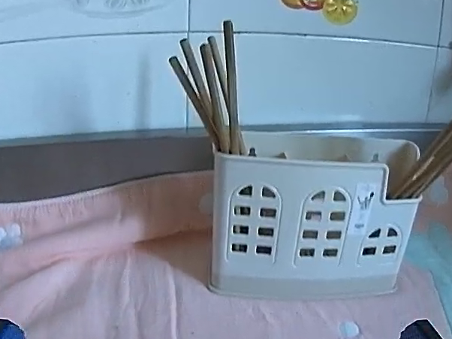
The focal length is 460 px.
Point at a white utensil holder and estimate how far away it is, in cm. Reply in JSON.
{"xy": [305, 225], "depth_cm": 39.9}
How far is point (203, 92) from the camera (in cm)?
34.9
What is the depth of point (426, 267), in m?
0.48
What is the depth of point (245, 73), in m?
0.51
